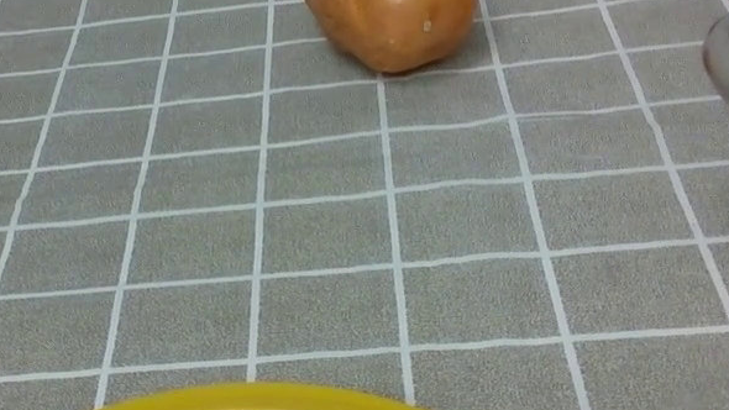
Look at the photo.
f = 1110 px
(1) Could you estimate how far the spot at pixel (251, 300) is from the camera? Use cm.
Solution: Approximately 36.3 centimeters
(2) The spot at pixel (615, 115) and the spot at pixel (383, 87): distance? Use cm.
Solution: Approximately 9.2 centimeters
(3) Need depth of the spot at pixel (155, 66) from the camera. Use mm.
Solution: Approximately 496 millimeters
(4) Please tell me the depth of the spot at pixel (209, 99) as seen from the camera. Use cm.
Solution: Approximately 47.0 centimeters
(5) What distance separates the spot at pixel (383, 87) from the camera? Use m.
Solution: Approximately 0.462 meters
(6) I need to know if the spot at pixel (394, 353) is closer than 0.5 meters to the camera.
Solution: Yes
